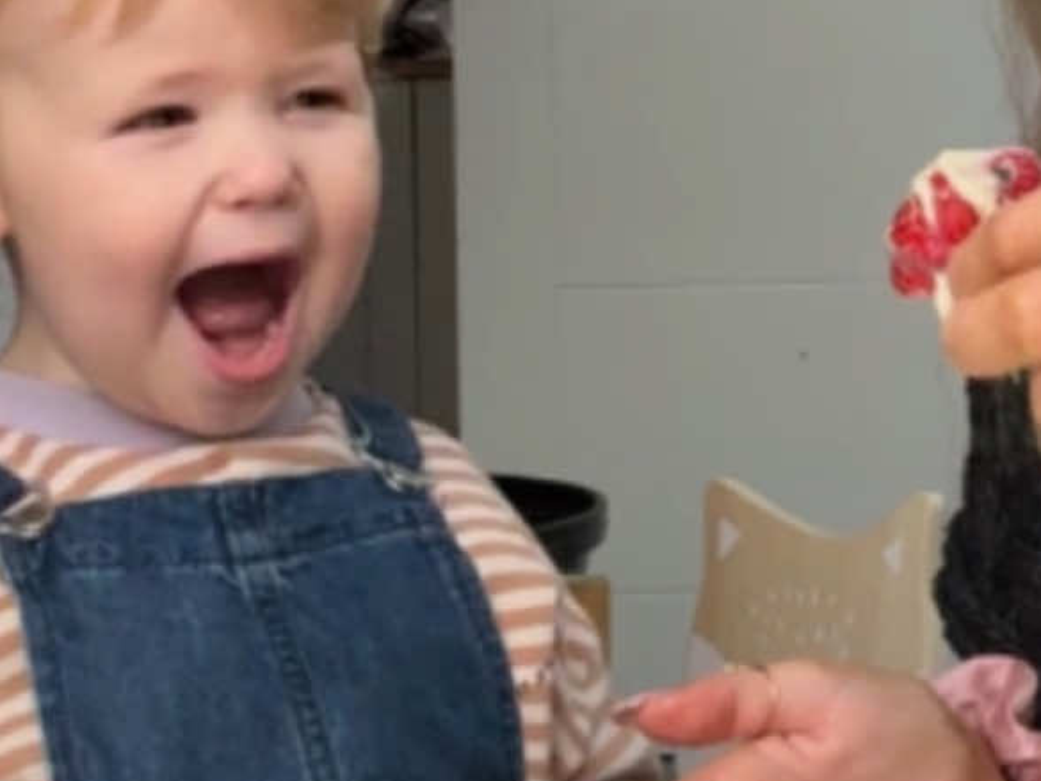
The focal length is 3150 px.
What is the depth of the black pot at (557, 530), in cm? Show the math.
Edge pixels: (499, 471), (578, 576)
True span ≈ 7.5 cm
Span in pixels = √((578 - 499)² + (576 - 471)²) = 131 px
Depth = focal length · true span / span in pixels = 3150 · 7.5 / 131 = 180.3 cm
